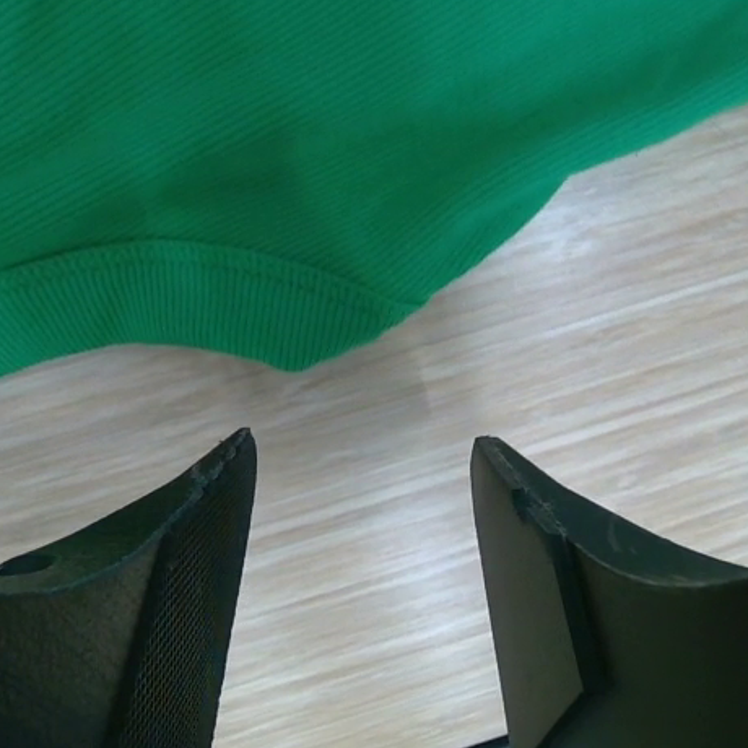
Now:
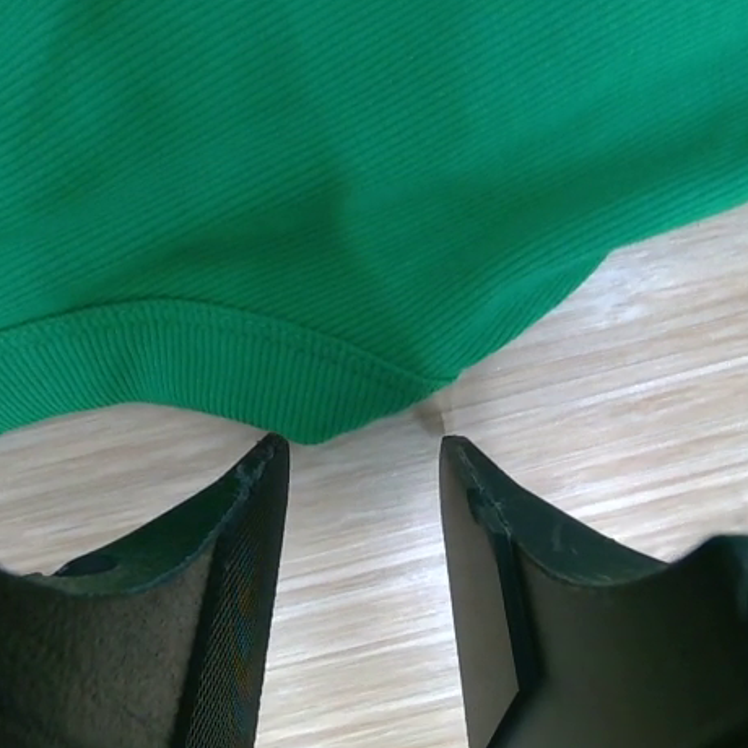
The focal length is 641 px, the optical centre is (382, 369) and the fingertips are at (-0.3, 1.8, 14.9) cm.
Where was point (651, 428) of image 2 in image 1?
[608, 359]
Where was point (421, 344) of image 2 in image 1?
[392, 270]
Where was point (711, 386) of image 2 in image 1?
[660, 317]
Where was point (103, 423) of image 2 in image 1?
[92, 369]
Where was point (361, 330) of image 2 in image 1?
[335, 259]
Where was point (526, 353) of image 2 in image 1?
[491, 288]
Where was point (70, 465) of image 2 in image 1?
[60, 413]
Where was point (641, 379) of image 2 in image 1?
[596, 312]
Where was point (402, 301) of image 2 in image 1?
[372, 230]
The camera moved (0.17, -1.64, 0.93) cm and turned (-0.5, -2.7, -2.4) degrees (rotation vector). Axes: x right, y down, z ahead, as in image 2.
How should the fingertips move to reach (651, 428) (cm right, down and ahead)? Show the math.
Same point in image 1: (608, 359)
Lens distortion: small
Without the rotation = (608, 359) rotated by (0.5, 2.7, 2.4) degrees = (643, 363)
Parallax in y = 363 - 428 = -65 px
Pixels from centre = 363 - 369 = -6 px
Depth = (focal length · move down - pixels from centre · move ahead) / parallax = (641 · (-1.64) - (-6) · 0.93) / (-65) = (-1051.24 - (-5.58)) / (-65) = -1045.66 / (-65) = 16.1 cm
Right of the camera = (x - centre x) · depth / focal length = (651 - 382) · 16.1 / 641 = 6.8 cm
Down from the camera = (y - centre y) · depth / focal length = (428 - 369) · 16.1 / 641 = 1.5 cm
Offset = (right, down, depth) - fingertips = (6.8, 1.5, 16.1) - (-0.3, 1.8, 14.9) = (7.1, -0.3, 1.2) cm
Between the fingers? no
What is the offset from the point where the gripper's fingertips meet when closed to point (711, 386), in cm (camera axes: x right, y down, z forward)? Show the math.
Same point in image 1: (660, 317)
Lens distortion: small
Without the rotation = (660, 317) rotated by (0.5, 2.7, 2.4) degrees = (699, 323)
Parallax in y = 323 - 386 = -63 px
Pixels from centre = 323 - 369 = -46 px
Depth = (focal length · move down - pixels from centre · move ahead) / parallax = (641 · (-1.64) - (-46) · 0.93) / (-63) = (-1051.24 - (-42.78)) / (-63) = -1008.46 / (-63) = 16.0 cm
Right of the camera = (x - centre x) · depth / focal length = (711 - 382) · 16.0 / 641 = 8.2 cm
Down from the camera = (y - centre y) · depth / focal length = (386 - 369) · 16.0 / 641 = 0.4 cm
Offset = (right, down, depth) - fingertips = (8.2, 0.4, 16.0) - (-0.3, 1.8, 14.9) = (8.5, -1.4, 1.1) cm
Between the fingers? no
